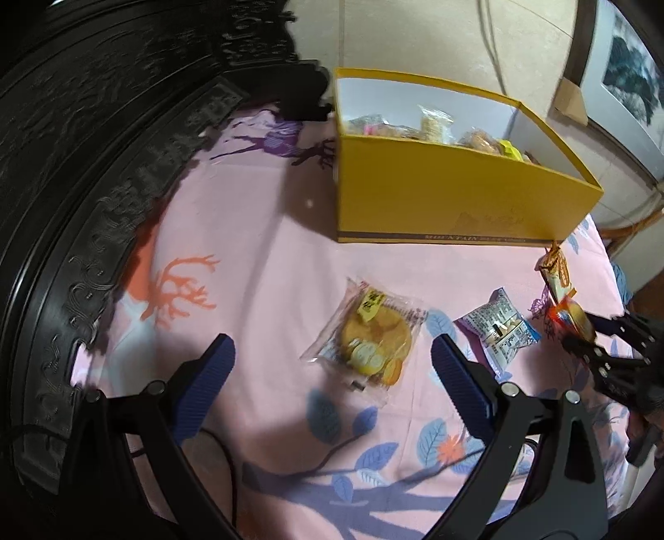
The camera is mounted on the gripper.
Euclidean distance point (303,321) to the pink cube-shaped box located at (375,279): Not in the image
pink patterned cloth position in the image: (248,270)
